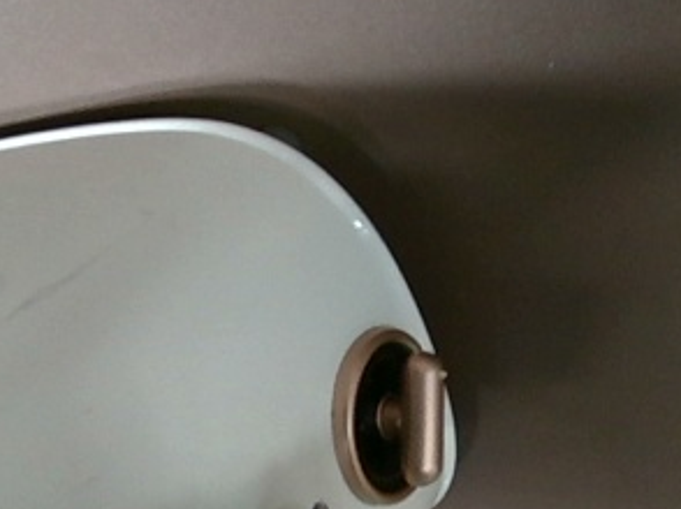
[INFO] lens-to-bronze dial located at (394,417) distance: 194 mm
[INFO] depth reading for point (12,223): 193 mm
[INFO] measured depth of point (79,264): 173 mm
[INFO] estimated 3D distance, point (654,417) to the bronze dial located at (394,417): 73 mm
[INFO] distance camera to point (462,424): 254 mm
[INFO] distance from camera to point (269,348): 175 mm
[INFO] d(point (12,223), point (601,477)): 164 mm
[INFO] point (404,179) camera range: 216 mm
